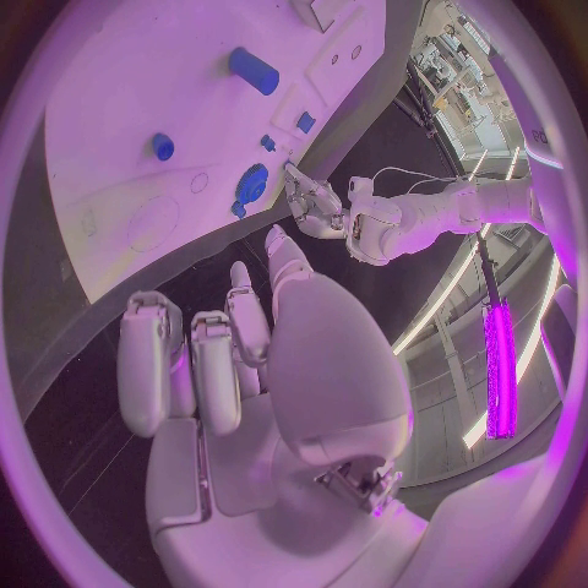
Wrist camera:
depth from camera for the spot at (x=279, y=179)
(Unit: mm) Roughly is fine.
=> about 330 mm
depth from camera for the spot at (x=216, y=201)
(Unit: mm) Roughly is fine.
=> about 212 mm
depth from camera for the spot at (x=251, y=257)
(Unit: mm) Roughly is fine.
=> about 1029 mm
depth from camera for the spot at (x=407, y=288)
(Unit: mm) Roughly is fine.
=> about 1024 mm
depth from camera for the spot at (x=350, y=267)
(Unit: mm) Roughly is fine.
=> about 1054 mm
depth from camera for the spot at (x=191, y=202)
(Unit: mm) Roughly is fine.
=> about 170 mm
